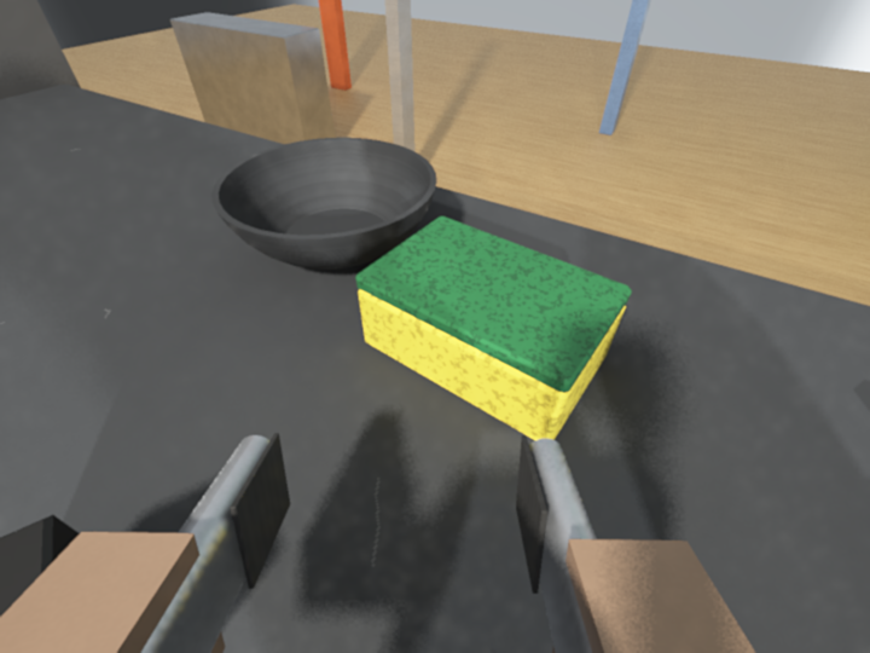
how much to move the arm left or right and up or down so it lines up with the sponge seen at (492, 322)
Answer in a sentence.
The move is 2.5 cm to the right and 1.7 cm up.

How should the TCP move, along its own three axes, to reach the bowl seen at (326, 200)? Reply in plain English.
6.0 cm to the left, 4.1 cm up and 18.5 cm forward to reach the bowl seen at (326, 200).

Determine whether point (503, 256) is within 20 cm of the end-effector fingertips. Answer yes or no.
yes

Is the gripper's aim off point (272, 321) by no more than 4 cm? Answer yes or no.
no

